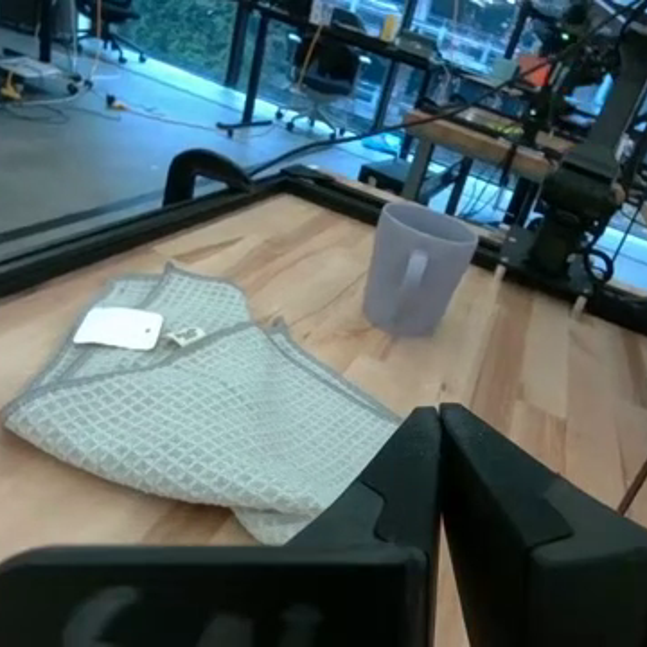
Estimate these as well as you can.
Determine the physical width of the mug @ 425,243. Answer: Looks like 3.0 inches.
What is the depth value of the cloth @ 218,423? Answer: Roughly 12.3 inches.
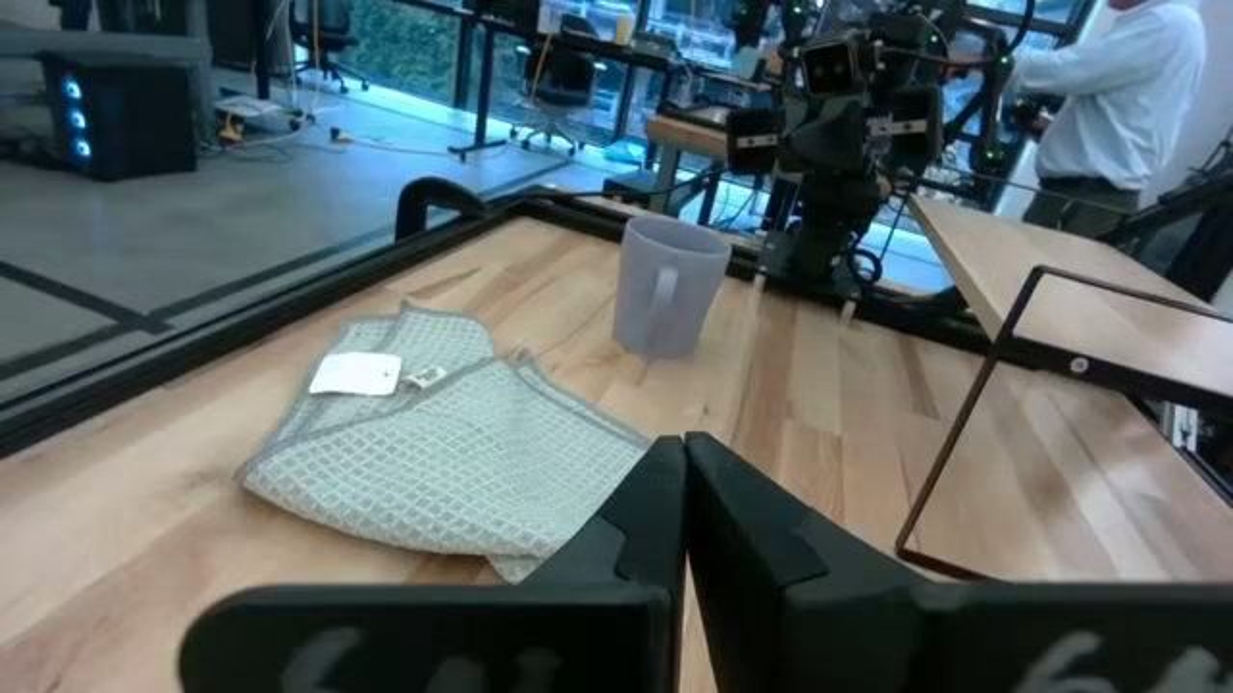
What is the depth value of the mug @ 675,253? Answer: Roughly 18.5 inches.
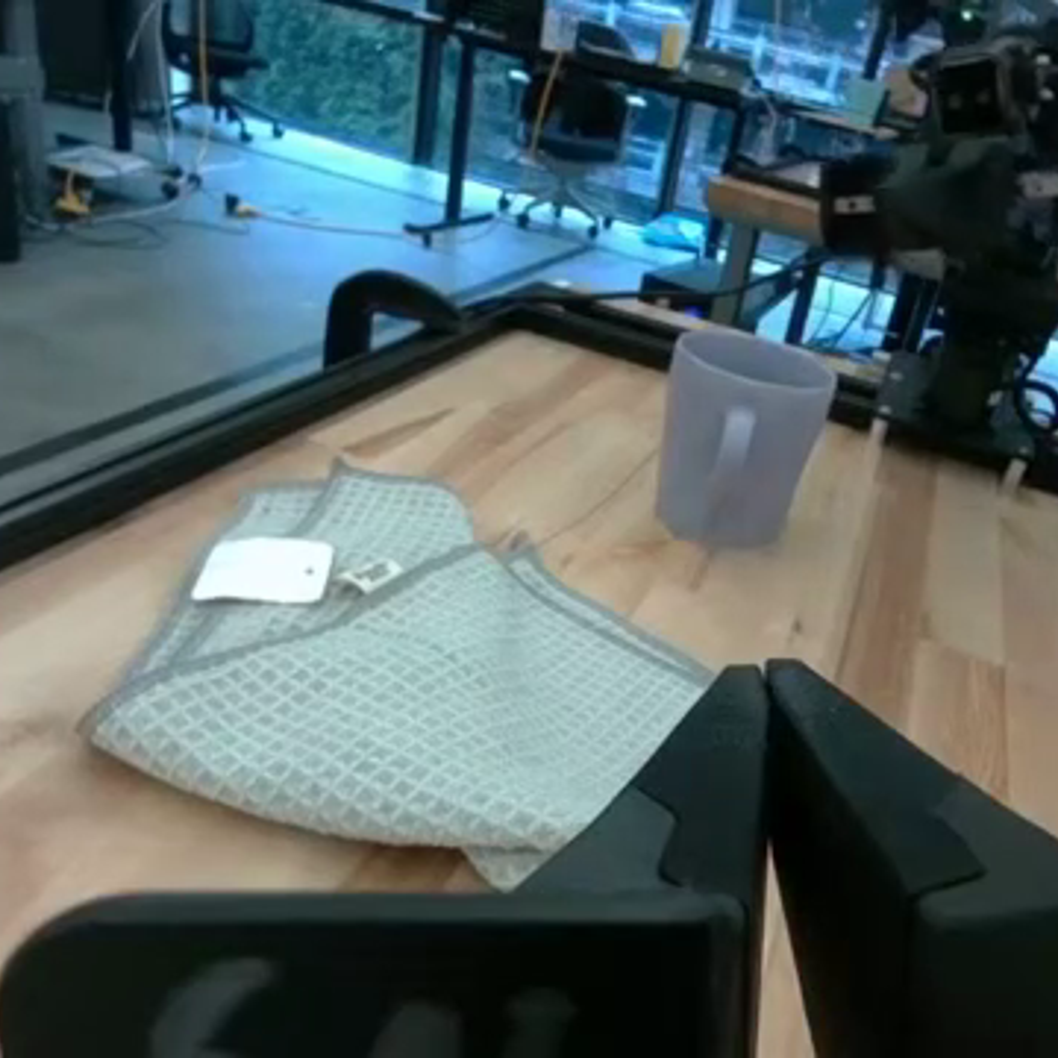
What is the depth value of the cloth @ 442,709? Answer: Roughly 12.6 inches.
